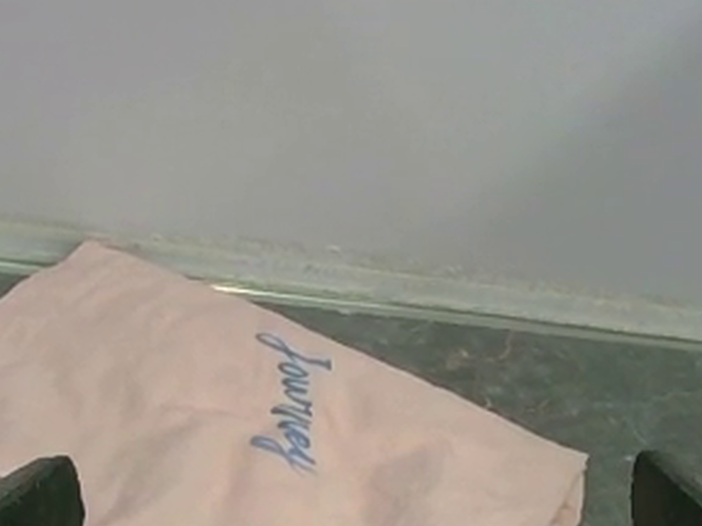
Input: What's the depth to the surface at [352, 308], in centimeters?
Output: roughly 82.0 cm
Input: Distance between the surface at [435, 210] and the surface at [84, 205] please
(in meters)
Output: roughly 0.294 m
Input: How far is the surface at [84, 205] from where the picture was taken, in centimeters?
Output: roughly 76.2 cm
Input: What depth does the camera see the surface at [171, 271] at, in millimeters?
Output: roughly 750 mm
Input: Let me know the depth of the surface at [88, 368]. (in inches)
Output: roughly 25.0 in
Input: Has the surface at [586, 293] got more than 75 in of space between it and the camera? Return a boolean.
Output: false
